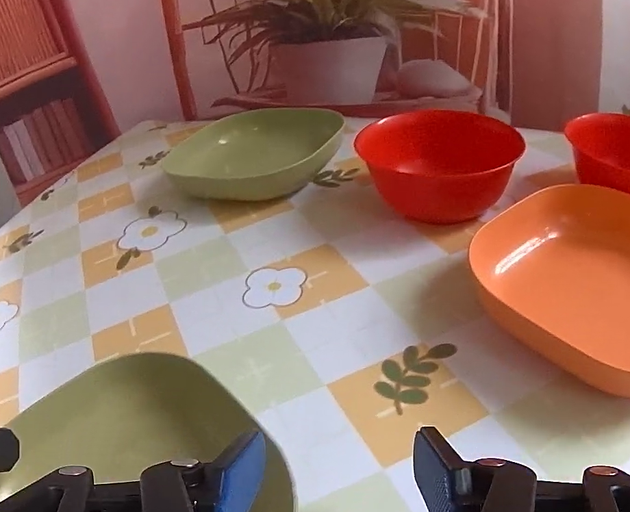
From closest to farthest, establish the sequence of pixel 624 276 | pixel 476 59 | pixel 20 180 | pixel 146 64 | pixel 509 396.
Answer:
pixel 509 396 < pixel 624 276 < pixel 476 59 < pixel 146 64 < pixel 20 180

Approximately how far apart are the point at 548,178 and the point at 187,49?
19.08 inches

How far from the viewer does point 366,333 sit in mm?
277

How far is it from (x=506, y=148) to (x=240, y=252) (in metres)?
0.207

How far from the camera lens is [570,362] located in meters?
0.209

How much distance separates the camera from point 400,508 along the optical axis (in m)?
0.190

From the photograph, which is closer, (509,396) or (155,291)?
(509,396)

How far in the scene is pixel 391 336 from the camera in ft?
0.889

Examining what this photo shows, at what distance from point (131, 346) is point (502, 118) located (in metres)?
0.526

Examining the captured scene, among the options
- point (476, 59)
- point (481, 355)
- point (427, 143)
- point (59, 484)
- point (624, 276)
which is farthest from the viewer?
point (476, 59)

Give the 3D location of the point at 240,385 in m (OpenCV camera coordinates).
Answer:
(-0.039, 0.067, 0.259)

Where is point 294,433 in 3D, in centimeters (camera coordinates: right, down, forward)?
(-1.0, 8.3, 23.0)

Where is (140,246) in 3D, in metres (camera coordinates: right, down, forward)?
(-0.139, -0.010, 0.393)

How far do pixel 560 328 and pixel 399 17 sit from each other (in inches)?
17.93

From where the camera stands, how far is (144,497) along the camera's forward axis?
7.6 cm

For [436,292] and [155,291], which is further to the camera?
[155,291]

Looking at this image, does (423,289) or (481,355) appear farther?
(423,289)

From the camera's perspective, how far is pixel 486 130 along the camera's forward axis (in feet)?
1.217

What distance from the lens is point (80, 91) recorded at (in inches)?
26.96

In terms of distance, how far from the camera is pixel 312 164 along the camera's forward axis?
40.1cm

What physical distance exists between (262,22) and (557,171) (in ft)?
1.322

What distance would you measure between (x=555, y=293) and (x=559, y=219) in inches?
2.47

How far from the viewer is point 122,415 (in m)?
0.212
